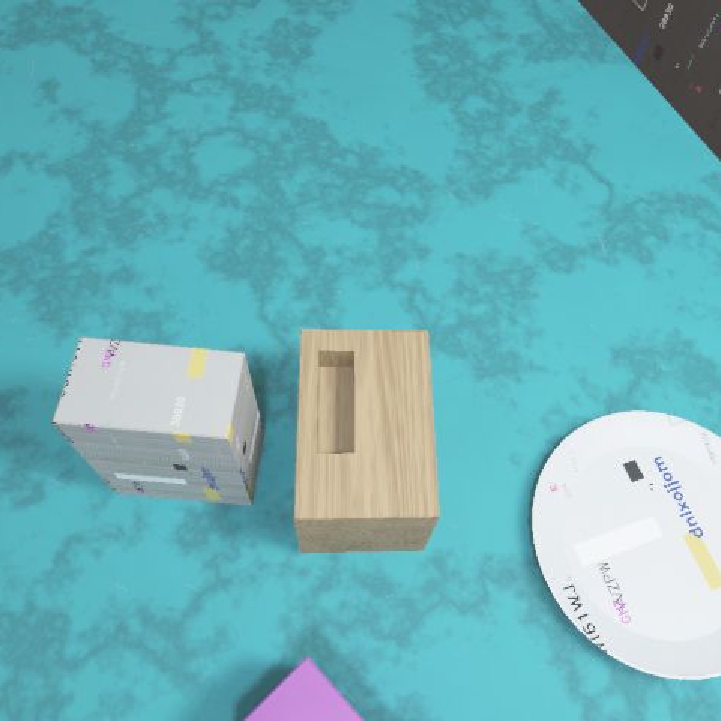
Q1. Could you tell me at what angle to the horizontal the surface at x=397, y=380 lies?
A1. 0 degrees

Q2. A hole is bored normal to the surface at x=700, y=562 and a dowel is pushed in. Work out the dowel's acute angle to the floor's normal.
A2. 0 degrees

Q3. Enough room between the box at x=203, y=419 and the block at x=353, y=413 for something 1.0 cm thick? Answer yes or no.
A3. yes

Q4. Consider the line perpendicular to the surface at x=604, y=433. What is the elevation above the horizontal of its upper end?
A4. 65 degrees

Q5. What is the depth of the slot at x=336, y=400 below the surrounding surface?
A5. 1.6 cm

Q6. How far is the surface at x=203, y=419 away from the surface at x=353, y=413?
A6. 8.2 cm

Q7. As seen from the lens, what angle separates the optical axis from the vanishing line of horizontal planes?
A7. 62 degrees

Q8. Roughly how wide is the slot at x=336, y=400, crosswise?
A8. 1.8 cm

